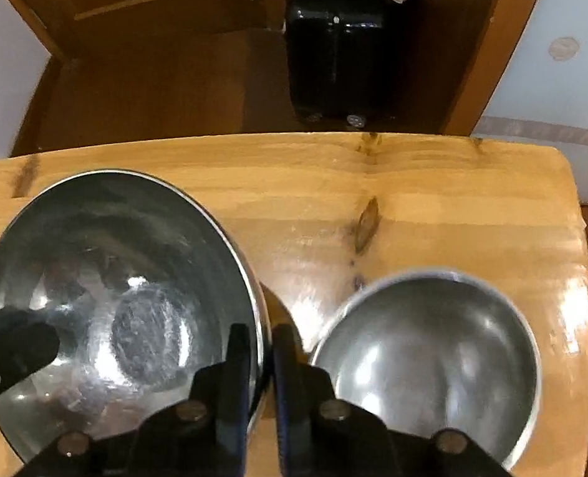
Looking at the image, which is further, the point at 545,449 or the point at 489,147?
the point at 489,147

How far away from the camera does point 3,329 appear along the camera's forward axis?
0.119 meters

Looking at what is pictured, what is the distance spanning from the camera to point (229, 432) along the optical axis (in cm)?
7.3

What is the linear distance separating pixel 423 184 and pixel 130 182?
0.588 ft

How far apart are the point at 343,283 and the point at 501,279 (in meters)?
0.101

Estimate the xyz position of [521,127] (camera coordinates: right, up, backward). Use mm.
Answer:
(425, 200, -594)

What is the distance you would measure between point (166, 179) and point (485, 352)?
22.2cm

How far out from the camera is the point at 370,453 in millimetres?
65

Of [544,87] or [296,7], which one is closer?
[544,87]

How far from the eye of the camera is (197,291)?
0.142m

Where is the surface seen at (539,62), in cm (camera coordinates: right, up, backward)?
(36.3, 25.1, -42.7)

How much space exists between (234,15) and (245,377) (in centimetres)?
127.4

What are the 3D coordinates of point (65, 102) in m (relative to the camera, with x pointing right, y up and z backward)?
(-0.816, 0.497, -1.138)

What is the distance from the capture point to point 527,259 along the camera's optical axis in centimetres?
21.4

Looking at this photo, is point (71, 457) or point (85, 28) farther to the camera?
point (85, 28)

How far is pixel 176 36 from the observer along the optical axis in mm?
1163

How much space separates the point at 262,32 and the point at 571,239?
3.905 ft

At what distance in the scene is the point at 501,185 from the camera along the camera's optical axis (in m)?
0.230

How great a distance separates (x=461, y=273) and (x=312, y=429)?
4.37 inches

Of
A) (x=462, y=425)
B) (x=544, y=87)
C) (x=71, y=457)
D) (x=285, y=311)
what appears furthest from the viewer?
(x=544, y=87)

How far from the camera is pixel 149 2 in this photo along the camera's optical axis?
100.1 cm

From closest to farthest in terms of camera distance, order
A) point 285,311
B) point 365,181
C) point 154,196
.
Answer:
point 154,196, point 285,311, point 365,181

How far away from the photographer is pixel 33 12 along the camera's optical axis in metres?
0.934
